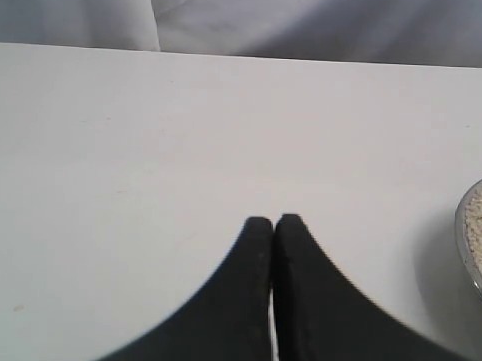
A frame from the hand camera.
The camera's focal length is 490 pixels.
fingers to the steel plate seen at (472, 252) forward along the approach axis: 16.5 cm.
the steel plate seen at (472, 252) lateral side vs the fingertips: Right.
